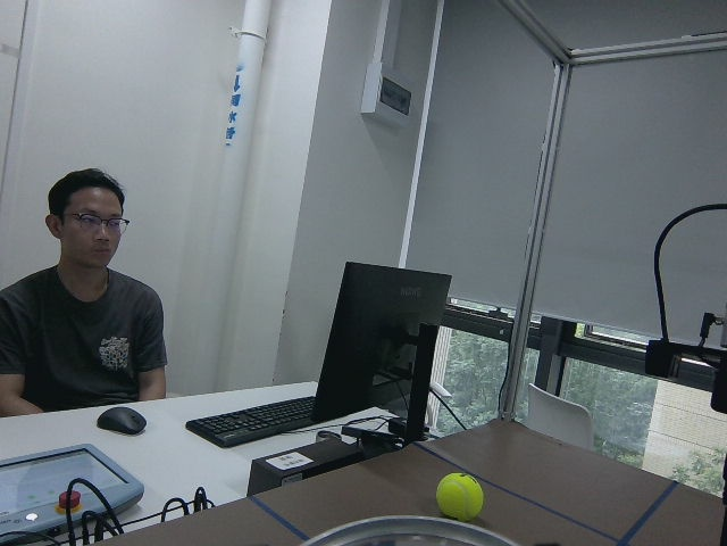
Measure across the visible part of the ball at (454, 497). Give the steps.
Physical span ≈ 6.8 cm
Edge pixels: (436, 497), (483, 497)
Apparent span = 483 - 436 = 47 px
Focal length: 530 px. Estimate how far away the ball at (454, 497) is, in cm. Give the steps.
Depth = focal length * physical span / apparent span = 530 * 6.8 / 47 = 76.7 cm
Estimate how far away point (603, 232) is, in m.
2.26
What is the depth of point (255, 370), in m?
2.44
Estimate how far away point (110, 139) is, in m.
2.20
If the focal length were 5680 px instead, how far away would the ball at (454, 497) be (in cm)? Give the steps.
Depth = focal length * physical span / apparent span = 5680 * 6.8 / 47 = 821.8 cm
